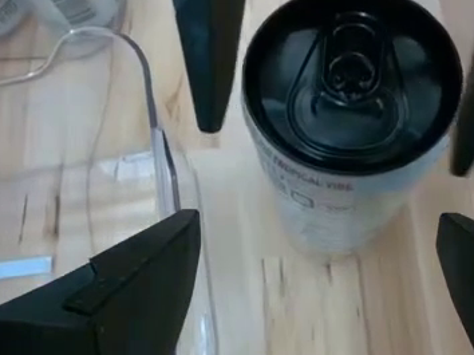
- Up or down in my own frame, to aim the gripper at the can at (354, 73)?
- up
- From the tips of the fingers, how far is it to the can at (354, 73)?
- 0.04 metres
